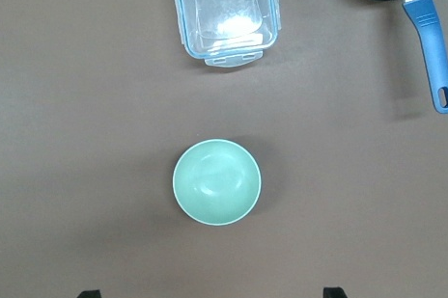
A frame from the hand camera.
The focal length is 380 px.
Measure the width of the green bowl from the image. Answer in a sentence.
Measured across, the green bowl comes to 138 millimetres.
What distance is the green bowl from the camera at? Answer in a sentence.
The camera sees the green bowl at a depth of 609 millimetres.
